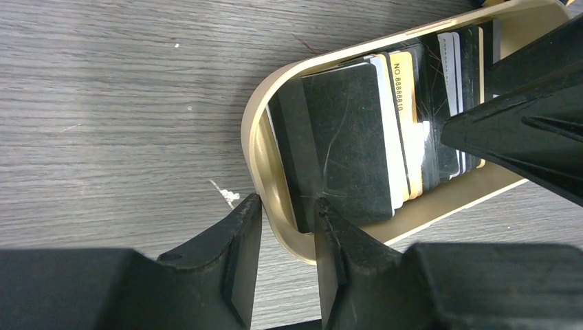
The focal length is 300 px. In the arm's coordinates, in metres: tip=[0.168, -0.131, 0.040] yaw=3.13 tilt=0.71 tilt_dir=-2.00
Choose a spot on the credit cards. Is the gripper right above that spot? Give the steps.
Credit cards: at (350, 137)
Going straight down, the gripper lands at: (281, 197)
Offset right in the image ≈ 0.034 m
Offset up in the image ≈ 0.031 m
Image right, in the arm's axes = (cos(yaw), sin(yaw)) = (cos(3.13), sin(3.13)) = (-1.000, 0.012)
Image up, in the arm's axes = (-sin(yaw), cos(yaw)) = (-0.012, -1.000)
Move = offset right · image right + offset up · image up = 0.034 · (-1.000, 0.012) + 0.031 · (-0.012, -1.000) = (-0.034, -0.031) m
Target = tip + move = (0.168, -0.131) + (-0.034, -0.031) = (0.134, -0.162) m
Length of the move = √((-0.034)² + (-0.031)²) = 0.046 m
Lined up (within 0.02 m)? 0.046 ≥ 0.02, so no
